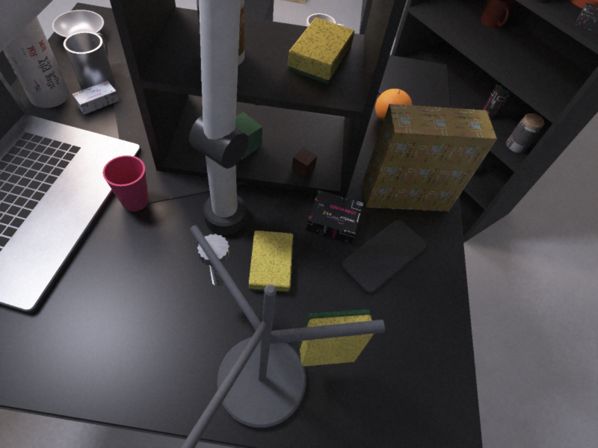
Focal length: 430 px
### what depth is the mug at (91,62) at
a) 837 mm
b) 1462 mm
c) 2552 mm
a

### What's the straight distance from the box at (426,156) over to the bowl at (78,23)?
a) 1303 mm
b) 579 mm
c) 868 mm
c

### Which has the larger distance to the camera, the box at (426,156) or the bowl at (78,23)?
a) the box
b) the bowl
b

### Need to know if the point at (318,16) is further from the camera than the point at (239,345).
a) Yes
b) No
a

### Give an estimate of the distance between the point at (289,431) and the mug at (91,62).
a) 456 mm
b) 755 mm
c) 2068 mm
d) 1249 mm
b

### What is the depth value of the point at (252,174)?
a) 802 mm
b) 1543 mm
a

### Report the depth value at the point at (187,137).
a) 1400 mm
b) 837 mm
b

